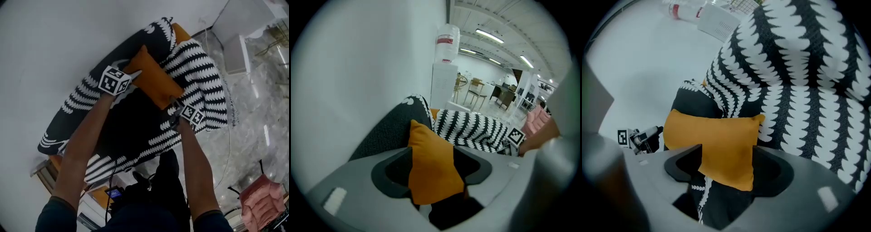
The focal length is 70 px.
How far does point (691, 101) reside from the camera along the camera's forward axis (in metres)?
0.33

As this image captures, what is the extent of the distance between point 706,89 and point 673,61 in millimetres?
346

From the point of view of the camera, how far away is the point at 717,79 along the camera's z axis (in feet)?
0.77

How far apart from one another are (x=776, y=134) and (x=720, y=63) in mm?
245

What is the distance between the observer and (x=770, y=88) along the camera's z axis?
0.18 m

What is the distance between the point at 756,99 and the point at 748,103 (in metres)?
0.03

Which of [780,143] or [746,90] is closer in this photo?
[780,143]

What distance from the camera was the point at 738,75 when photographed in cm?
18.1

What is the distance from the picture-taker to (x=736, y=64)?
151 mm

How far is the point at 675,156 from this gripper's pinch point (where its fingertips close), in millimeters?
73

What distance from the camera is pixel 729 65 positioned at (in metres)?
0.16

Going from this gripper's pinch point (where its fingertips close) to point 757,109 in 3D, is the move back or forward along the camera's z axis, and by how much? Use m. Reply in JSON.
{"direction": "forward", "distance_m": 0.094}

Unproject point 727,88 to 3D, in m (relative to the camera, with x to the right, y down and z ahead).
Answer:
(0.004, -0.108, 0.276)

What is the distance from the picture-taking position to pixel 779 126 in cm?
13.3

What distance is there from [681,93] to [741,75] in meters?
0.32

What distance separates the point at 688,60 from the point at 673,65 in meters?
0.11

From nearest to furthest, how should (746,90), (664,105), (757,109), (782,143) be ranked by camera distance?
1. (782,143)
2. (757,109)
3. (746,90)
4. (664,105)

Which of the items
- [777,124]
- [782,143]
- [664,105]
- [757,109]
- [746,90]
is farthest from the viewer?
[664,105]

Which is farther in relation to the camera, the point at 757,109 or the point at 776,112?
the point at 757,109

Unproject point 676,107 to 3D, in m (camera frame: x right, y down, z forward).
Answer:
(-0.262, -0.038, 0.313)

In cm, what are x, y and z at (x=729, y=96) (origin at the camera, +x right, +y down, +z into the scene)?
(1.3, -8.5, 31.7)

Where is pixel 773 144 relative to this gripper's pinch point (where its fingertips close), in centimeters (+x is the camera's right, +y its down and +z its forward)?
(11.6, 1.5, 2.5)

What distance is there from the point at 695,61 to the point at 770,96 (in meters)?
0.54

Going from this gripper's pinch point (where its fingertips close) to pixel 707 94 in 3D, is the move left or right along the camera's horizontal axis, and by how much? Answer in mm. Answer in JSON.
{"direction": "left", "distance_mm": 89}

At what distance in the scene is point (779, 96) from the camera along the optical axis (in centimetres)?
15.3

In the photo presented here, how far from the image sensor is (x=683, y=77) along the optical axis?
37.3cm
